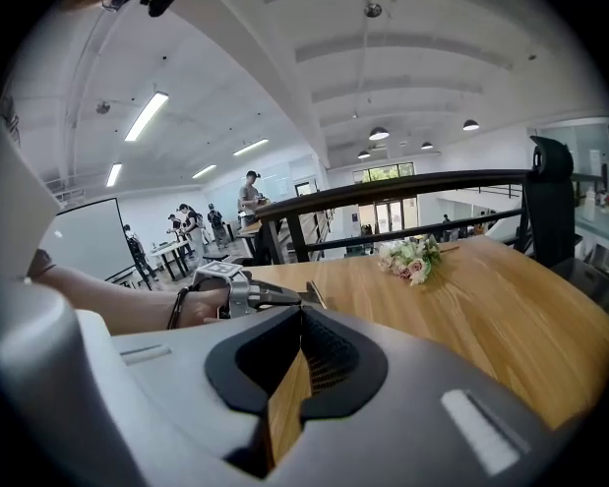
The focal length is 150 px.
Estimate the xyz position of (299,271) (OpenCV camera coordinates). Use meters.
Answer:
(-0.018, 0.102, 0.546)

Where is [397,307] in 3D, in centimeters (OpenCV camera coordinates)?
(20.3, 14.1, 28.2)

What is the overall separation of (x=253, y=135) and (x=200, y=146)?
6.663 ft

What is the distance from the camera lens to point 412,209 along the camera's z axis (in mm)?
7930

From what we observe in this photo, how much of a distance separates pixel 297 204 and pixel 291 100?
1.749 m

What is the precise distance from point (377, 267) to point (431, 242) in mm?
192

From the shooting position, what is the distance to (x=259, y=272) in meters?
0.608

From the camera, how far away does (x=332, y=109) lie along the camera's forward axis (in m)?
3.766

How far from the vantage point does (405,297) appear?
0.988 ft

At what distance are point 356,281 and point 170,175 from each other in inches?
306.16

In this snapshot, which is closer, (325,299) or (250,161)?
(325,299)

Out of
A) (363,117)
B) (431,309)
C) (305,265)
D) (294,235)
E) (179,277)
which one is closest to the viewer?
(431,309)

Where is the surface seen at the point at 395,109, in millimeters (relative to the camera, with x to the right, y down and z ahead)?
(3341, -4794, 3706)

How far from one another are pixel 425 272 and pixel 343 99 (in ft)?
17.479

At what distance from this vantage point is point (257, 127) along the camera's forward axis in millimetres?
4234

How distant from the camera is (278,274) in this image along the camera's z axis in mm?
549

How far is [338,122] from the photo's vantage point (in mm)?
4635

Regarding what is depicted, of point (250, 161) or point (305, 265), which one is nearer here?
point (305, 265)

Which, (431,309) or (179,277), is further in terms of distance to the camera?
(179,277)

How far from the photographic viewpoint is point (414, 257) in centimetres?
34.0

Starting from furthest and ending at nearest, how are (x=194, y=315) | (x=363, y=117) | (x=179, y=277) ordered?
1. (x=363, y=117)
2. (x=179, y=277)
3. (x=194, y=315)

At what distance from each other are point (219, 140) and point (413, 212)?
35.153 ft

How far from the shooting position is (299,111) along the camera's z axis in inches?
66.00
